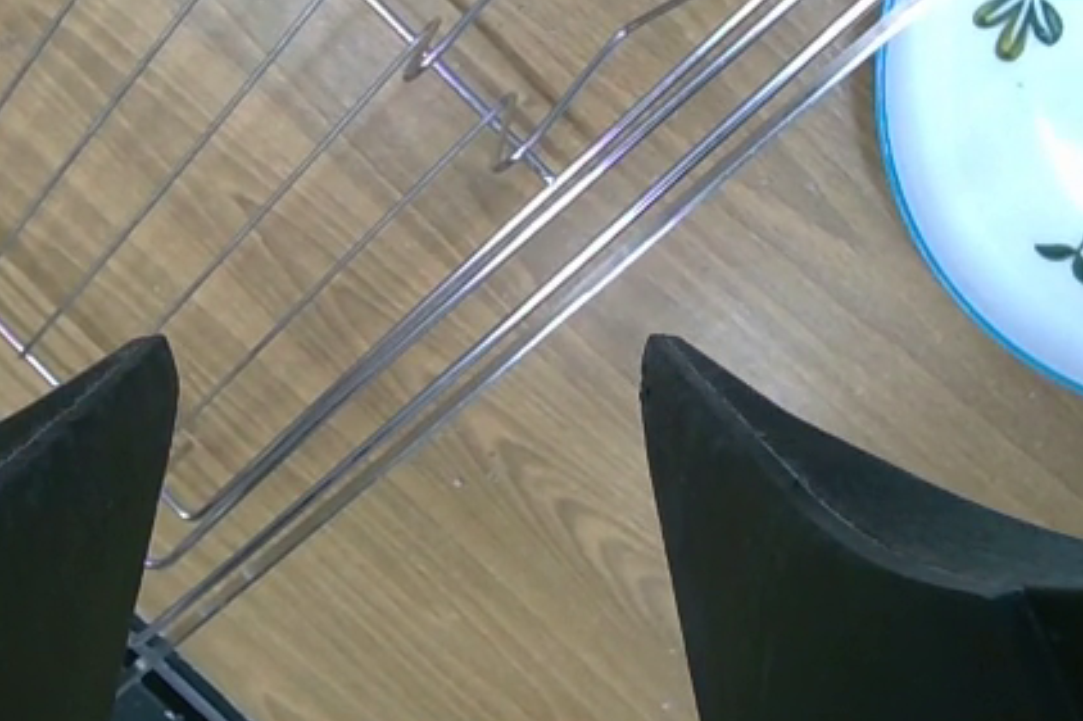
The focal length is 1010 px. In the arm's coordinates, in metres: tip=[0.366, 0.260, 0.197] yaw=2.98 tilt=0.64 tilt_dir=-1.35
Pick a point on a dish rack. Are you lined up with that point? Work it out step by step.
Dish rack: pixel (568, 157)
Going straight down, the gripper lands at: (578, 134)
Offset right in the picture ≈ -0.003 m
Offset up in the picture ≈ -0.008 m
Picture right, in the arm's axes = (cos(yaw), sin(yaw)) = (cos(2.98), sin(2.98)) = (-0.987, 0.161)
Picture up, in the arm's axes = (-sin(yaw), cos(yaw)) = (-0.161, -0.987)
Move = offset right × picture right + offset up × picture up = -0.003 × (-0.987, 0.161) + (-0.008) × (-0.161, -0.987) = (0.004, 0.007) m
Target = tip + move = (0.366, 0.260) + (0.004, 0.007) = (0.370, 0.267) m
Distance to move = √(0.004² + 0.007²) = 0.008 m
Lined up (within 0.02 m)? 0.008 < 0.02, so yes
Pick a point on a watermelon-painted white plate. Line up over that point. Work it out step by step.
Watermelon-painted white plate: pixel (1068, 106)
Going straight down, the gripper lands at: (578, 134)
Offset right in the picture ≈ 0.133 m
Offset up in the picture ≈ 0.015 m
Picture right, in the arm's axes = (cos(yaw), sin(yaw)) = (cos(2.98), sin(2.98)) = (-0.987, 0.161)
Picture up, in the arm's axes = (-sin(yaw), cos(yaw)) = (-0.161, -0.987)
Move = offset right × picture right + offset up × picture up = 0.133 × (-0.987, 0.161) + 0.015 × (-0.161, -0.987) = (-0.134, 0.007) m
Target = tip + move = (0.366, 0.260) + (-0.134, 0.007) = (0.232, 0.267) m
Distance to move = √((-0.134)² + 0.007²) = 0.134 m
Already lined up (within 0.02 m)? 0.134 ≥ 0.02, so no
